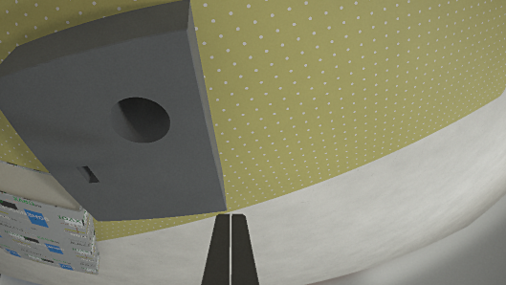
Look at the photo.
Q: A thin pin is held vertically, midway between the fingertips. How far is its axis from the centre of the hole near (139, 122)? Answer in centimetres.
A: 4 cm
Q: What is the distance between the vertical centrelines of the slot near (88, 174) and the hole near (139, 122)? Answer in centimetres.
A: 5 cm
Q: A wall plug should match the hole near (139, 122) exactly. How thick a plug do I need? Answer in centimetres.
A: 3 cm
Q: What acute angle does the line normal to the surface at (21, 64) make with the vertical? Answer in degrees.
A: 90 deg
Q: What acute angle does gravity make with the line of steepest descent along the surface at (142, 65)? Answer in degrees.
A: 90 deg
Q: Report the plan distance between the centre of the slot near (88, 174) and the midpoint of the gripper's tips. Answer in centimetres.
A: 8 cm
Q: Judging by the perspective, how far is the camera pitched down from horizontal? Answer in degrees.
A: 40 deg
